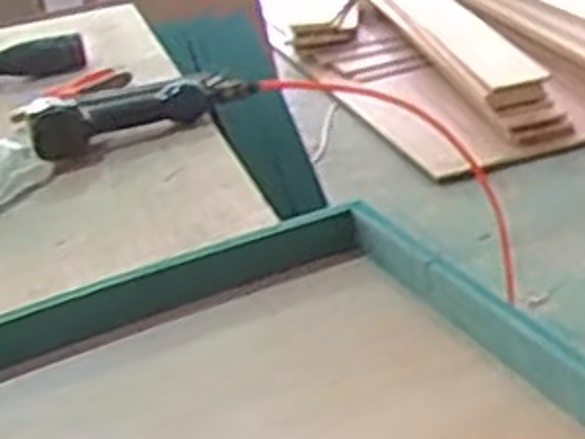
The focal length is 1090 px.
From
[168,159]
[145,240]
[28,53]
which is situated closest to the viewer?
[145,240]

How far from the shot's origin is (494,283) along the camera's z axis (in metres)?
2.50

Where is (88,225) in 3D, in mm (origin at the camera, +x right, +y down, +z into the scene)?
(-185, 5, 1002)

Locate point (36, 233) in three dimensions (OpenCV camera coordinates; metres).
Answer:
(-0.228, 0.012, 0.987)

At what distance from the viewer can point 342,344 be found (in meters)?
0.68

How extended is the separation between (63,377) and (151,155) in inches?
17.70

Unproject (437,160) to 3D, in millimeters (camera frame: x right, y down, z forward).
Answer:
(386, -156, 2874)

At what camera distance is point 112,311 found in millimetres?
752

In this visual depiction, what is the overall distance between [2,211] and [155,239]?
6.79 inches

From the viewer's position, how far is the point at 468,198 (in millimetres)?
2786

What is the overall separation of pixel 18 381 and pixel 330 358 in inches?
8.25

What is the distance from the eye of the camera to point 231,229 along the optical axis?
94.6 centimetres

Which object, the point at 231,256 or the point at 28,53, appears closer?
the point at 231,256

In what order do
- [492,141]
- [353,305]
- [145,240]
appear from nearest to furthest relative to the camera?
[353,305] → [145,240] → [492,141]

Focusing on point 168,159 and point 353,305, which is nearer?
point 353,305

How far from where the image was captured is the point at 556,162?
9.341 feet

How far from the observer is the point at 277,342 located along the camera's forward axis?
2.286 ft

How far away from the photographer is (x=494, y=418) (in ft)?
1.94

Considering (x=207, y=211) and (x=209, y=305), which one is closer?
(x=209, y=305)

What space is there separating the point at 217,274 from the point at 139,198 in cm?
29.2

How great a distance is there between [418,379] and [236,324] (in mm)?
153

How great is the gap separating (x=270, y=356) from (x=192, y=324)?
3.32 inches

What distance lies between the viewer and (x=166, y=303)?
769 mm
